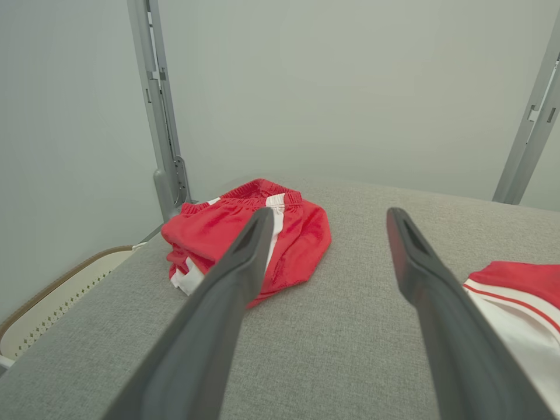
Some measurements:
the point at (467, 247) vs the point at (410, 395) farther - the point at (467, 247)
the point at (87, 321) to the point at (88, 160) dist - 460 millimetres
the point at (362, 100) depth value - 701 millimetres
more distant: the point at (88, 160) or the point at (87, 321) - the point at (88, 160)
